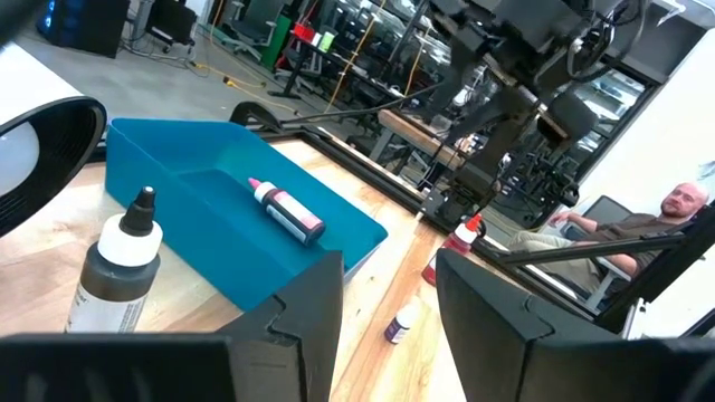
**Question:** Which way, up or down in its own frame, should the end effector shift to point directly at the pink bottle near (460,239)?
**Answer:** In the gripper's frame, pointing straight at the pink bottle near (460,239) requires the gripper to move down.

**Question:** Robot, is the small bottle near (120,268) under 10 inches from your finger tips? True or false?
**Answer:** true

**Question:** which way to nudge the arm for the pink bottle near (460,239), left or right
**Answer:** Should be right.

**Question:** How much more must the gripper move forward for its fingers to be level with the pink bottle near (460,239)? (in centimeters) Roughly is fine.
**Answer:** Around 37 centimeters forward.

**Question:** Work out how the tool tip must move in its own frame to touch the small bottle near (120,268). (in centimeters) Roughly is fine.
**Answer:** Go 13 centimeters left, 4 centimeters down and 6 centimeters forward.

